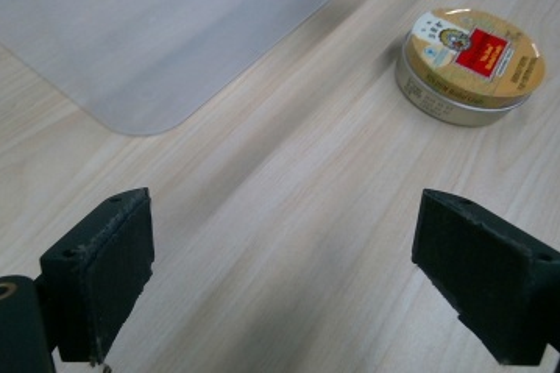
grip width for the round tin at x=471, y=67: 6.5 cm.
